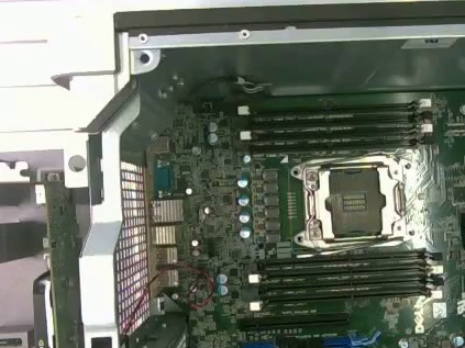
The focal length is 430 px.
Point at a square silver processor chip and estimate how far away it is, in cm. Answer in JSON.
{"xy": [354, 197], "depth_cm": 36.2}
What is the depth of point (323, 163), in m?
0.363
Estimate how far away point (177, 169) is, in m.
0.362
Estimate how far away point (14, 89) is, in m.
0.377
